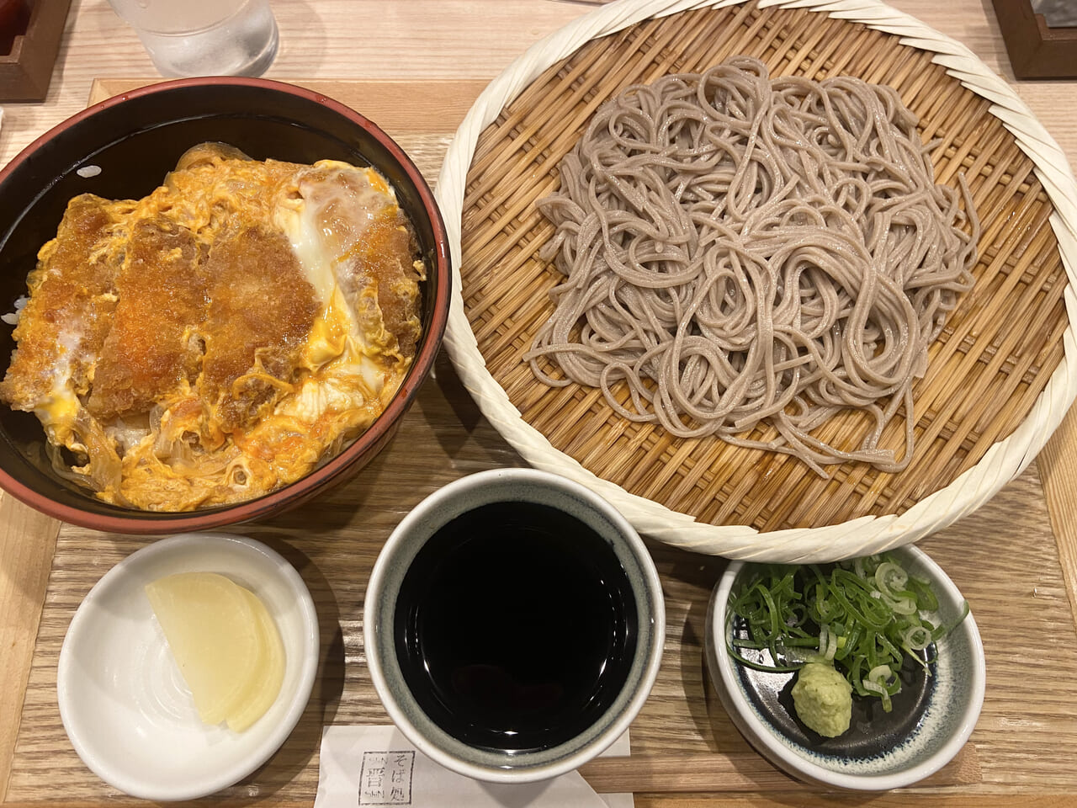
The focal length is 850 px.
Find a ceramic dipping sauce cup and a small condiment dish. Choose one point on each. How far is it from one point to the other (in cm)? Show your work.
Ceramic dipping sauce cup: at (514, 626), depth ≈ 25.2 cm
Small condiment dish: at (870, 728), depth ≈ 25.1 cm
Gap in the image plane ≈ 11.0 cm
Depth gap = 25.2 - 25.1 = 0.1 cm
Distance = √(gap in the image plane² + depth gap²) = √(11.0² + 0.1²) = 11.0 cm
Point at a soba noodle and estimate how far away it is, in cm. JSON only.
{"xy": [754, 257], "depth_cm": 29.7}
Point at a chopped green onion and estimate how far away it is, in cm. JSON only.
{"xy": [838, 619], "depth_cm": 25.6}
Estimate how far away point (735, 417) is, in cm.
28.5
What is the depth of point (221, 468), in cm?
24.2
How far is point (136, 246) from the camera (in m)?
0.252
